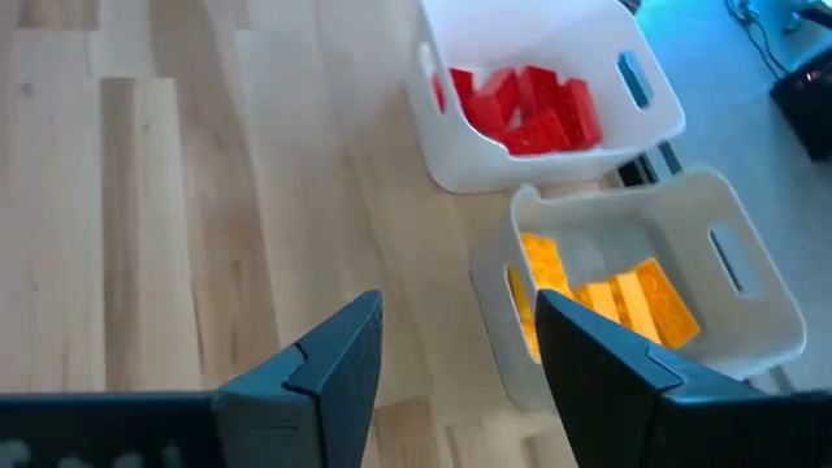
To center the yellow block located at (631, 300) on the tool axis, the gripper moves 13.9cm to the right and 9.5cm down.
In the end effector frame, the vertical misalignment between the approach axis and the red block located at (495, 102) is 3.7cm up.
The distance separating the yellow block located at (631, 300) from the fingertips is 24.1cm.
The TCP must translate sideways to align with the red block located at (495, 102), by 4.8cm to the right.
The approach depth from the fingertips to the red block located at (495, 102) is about 26.9cm.
